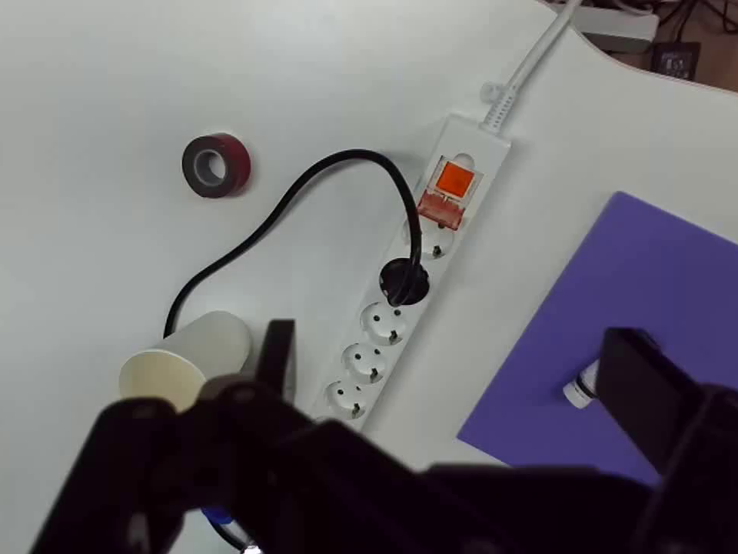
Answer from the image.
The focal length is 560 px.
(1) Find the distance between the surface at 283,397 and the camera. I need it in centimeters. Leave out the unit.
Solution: 13
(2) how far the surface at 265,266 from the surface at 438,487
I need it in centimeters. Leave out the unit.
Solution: 45
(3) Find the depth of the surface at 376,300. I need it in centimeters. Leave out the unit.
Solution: 47
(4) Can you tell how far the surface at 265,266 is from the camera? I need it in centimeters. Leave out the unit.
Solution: 52
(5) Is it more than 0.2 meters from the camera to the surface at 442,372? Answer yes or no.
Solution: Yes.
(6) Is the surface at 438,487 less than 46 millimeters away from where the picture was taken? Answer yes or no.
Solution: No.
